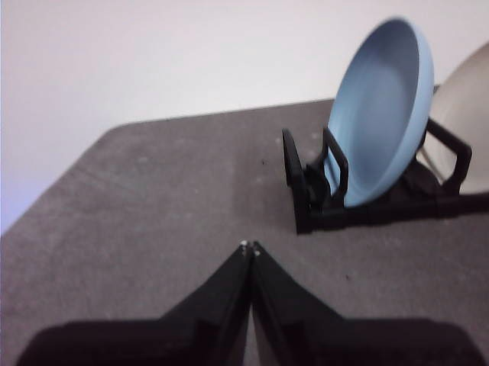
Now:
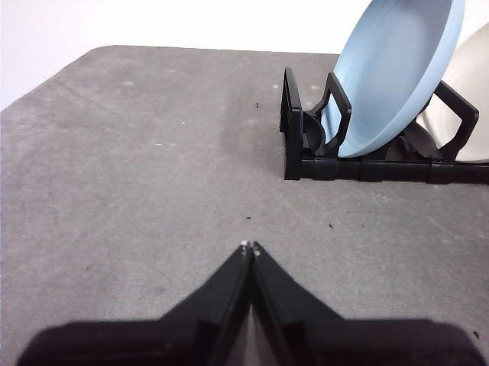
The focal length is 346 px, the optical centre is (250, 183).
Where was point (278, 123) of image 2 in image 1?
[284, 177]
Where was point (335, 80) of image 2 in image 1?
[330, 135]
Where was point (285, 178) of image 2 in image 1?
[297, 233]
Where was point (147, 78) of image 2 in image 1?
[159, 151]
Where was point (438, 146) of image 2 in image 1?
[440, 183]
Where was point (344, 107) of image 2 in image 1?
[341, 162]
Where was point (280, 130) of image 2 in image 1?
[287, 184]
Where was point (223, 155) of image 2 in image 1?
[236, 219]
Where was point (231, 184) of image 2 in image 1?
hidden
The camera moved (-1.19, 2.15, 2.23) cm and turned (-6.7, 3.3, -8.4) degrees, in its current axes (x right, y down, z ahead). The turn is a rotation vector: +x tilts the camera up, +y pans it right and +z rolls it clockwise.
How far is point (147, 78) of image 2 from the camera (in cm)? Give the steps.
Match in image 1: (159, 151)
Lens distortion: small
Without the rotation = (159, 151) rotated by (6.7, -3.3, 8.4) degrees = (144, 94)
Disparity in y = 94 − 78 = 16 px
Pixels from centre = 94 − 183 = -89 px
Depth = (focal length × move down − pixels from centre × move ahead) ÷ disparity = (346 × 2.15 − (-89) × 2.23) ÷ 16 = (743.9 − (-198.47)) ÷ 16 = 942.37 ÷ 16 = 58.9 cm
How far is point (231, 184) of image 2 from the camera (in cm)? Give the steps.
Match in image 1: hidden, so can't triangulate
Estimated depth ≈ 35.1 cm
